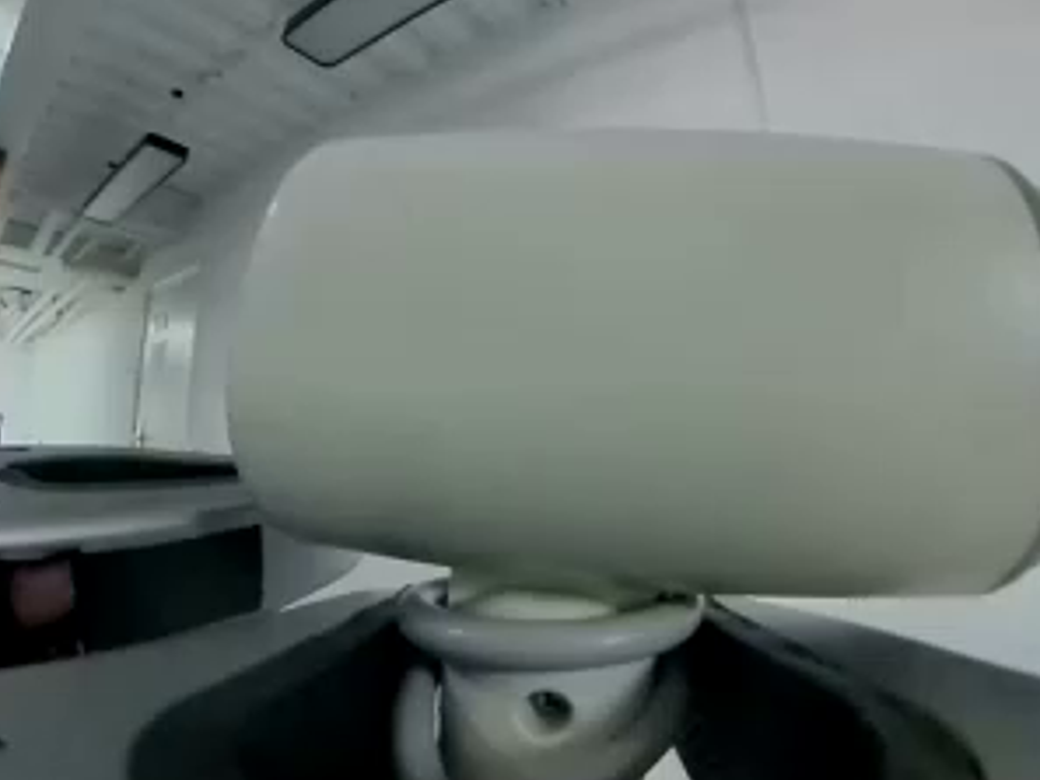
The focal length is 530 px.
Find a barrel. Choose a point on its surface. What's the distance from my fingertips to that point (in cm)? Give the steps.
Where the fingertips would meet: pixel (541, 577), depth ~ 10.7 cm
Barrel: pixel (646, 362), depth ~ 5.7 cm
Forward = object depth - fingertip depth = 5.7 - 10.7 = -5.0 cm
Right of the fingertips ~ 1.5 cm
Down from the fingertips ~ -4.9 cm
Straight-line distance = sqrt(forward**2 + right**2 + down**2) = sqrt((-5.0)**2 + 1.5**2 + (-4.9)**2) = 7.2 cm
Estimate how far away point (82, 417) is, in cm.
351.0
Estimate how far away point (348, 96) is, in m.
2.03
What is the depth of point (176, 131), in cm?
207.6
